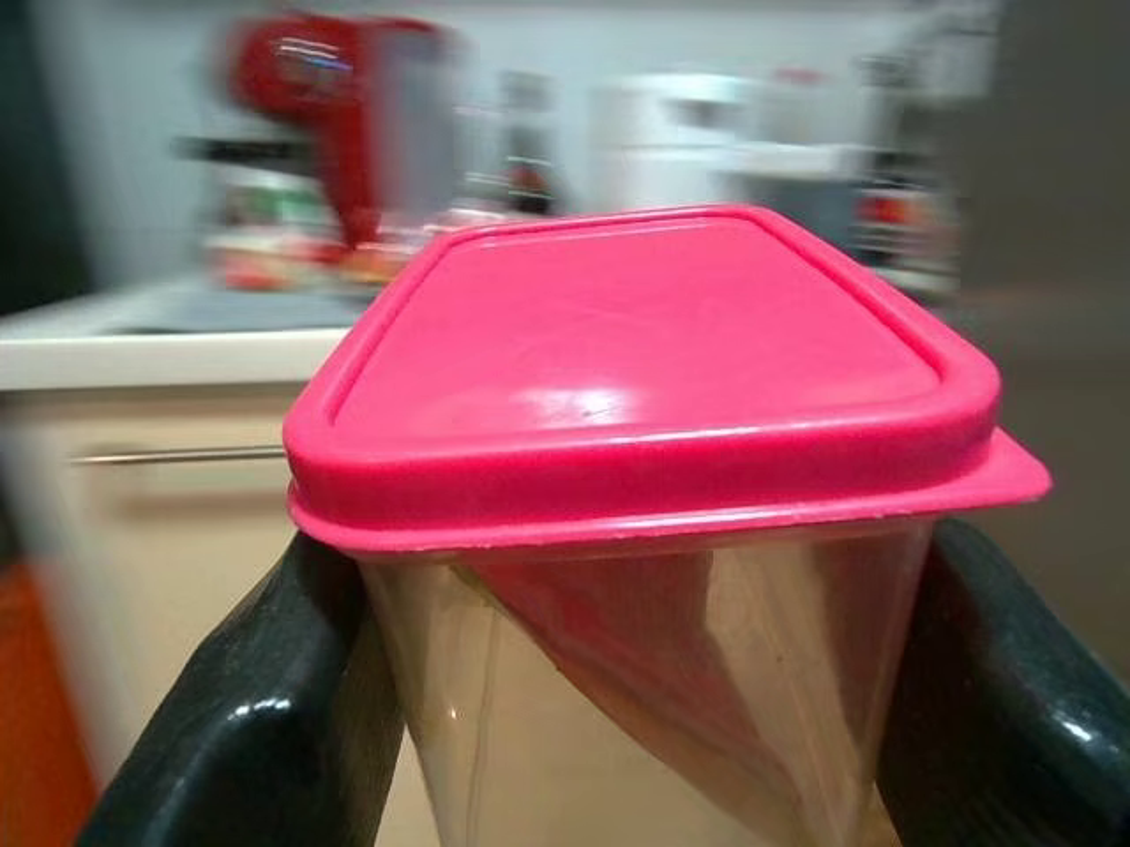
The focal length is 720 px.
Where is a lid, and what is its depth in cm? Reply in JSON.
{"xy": [677, 371], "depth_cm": 6.7}
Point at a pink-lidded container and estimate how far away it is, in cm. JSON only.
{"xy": [632, 463], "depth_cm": 5.6}
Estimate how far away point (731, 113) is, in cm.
79.9
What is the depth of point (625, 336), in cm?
7.8
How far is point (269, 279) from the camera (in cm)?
67.4
